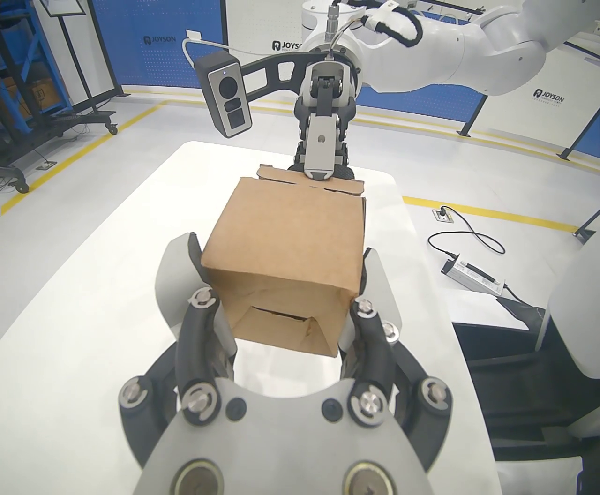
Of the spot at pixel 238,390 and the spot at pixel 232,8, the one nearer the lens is the spot at pixel 238,390.
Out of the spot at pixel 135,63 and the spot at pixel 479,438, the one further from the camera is the spot at pixel 135,63.
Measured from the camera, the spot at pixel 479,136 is 2.62 m away.
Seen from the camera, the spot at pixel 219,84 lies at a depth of 0.19 m.
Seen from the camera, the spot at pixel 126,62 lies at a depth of 2.53 m.
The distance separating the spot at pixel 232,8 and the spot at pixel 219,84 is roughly 3.00 m.
